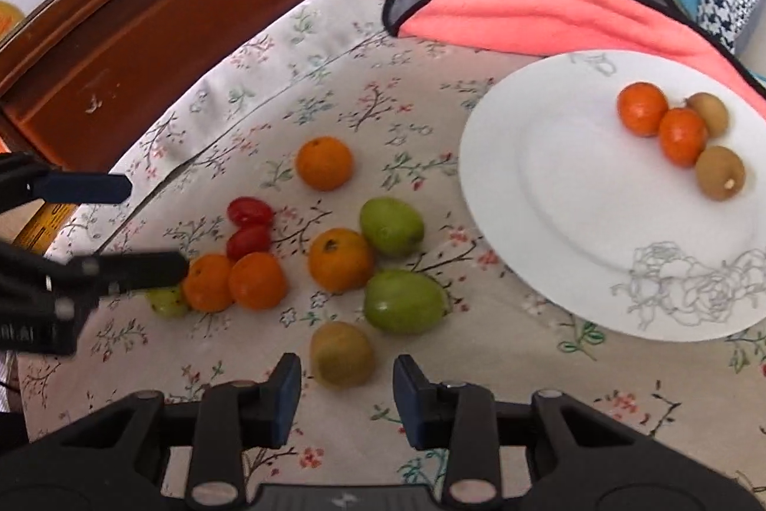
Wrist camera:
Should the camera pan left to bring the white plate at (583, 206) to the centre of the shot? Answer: no
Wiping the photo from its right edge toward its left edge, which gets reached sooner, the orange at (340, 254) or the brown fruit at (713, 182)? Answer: the brown fruit
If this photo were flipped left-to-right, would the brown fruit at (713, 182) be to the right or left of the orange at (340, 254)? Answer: left
